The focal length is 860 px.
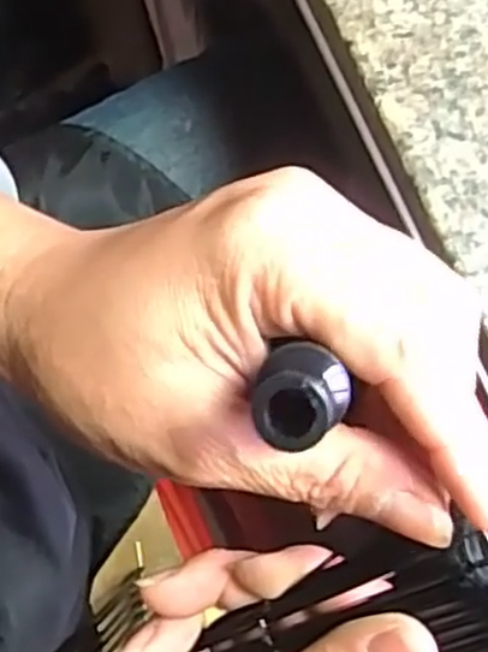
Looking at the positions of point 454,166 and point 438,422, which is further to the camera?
point 454,166

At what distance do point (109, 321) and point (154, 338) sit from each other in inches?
0.41

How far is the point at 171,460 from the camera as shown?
0.183 meters

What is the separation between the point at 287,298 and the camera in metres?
0.169

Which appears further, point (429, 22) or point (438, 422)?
point (429, 22)

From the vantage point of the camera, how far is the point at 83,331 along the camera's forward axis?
0.610 feet

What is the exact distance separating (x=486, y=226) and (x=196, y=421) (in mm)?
158

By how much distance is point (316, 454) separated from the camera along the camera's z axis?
7.17 inches

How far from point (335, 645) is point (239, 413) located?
6.8 centimetres

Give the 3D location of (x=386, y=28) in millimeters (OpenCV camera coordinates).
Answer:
(53, -111, 315)

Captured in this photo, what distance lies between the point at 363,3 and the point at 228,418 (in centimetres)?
20.1

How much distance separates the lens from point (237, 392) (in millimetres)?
183

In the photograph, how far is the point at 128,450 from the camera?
0.613 ft

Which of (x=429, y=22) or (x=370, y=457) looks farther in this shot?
(x=429, y=22)

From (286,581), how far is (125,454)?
0.069m

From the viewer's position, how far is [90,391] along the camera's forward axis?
0.613 feet

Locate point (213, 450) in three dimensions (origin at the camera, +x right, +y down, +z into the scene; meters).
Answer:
(-0.006, 0.026, 0.181)

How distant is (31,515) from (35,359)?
14.7 cm

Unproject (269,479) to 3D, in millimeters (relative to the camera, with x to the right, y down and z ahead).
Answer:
(6, 32, 183)

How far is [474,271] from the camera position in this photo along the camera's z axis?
293mm

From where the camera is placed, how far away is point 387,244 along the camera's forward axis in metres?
0.184
